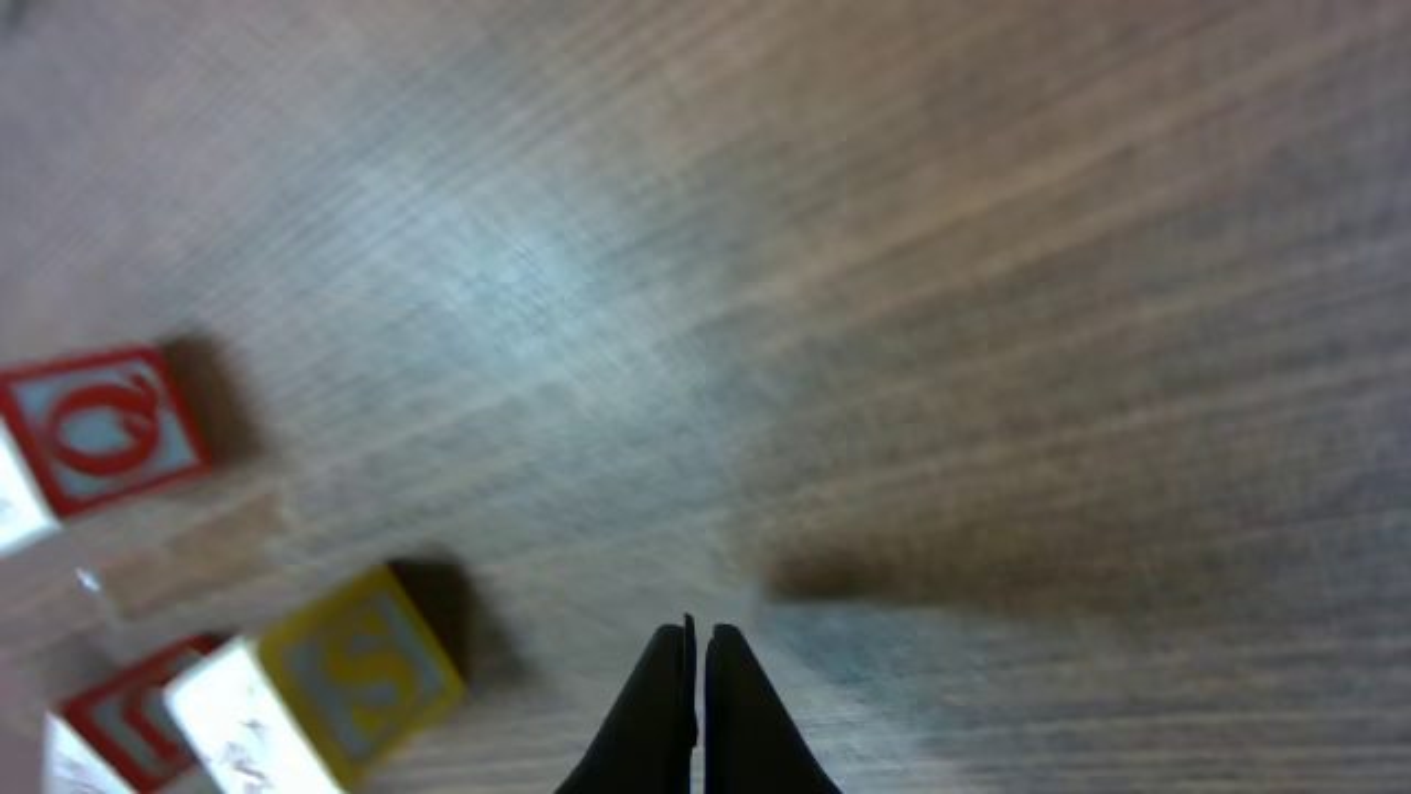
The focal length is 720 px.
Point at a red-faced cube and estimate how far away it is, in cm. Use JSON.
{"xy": [100, 431], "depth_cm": 13.3}
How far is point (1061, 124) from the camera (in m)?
0.077
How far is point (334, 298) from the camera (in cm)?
12.5
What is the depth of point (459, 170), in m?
0.108
